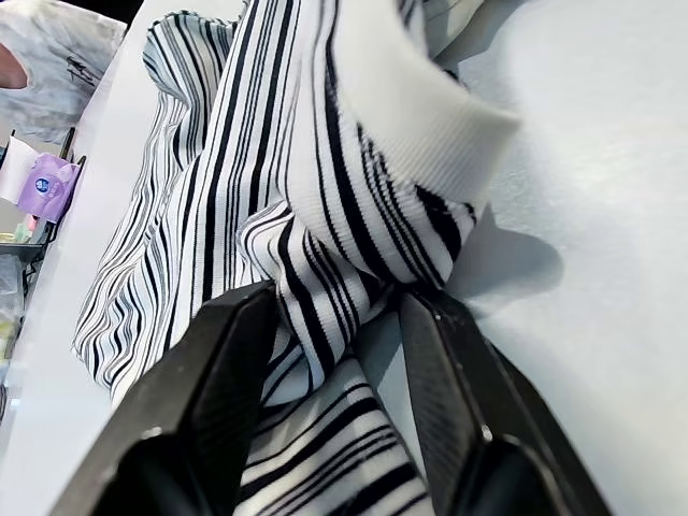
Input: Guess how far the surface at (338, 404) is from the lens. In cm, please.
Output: Approximately 9.4 cm.
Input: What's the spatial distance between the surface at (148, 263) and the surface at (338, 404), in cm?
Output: The distance is about 15.0 cm.
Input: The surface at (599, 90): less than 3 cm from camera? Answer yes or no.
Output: no
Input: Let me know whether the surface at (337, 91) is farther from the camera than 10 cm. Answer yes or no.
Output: no
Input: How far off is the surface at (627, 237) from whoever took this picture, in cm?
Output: It's roughly 7.0 cm from the lens.
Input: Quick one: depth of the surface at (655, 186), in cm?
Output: 7.0 cm, roughly.
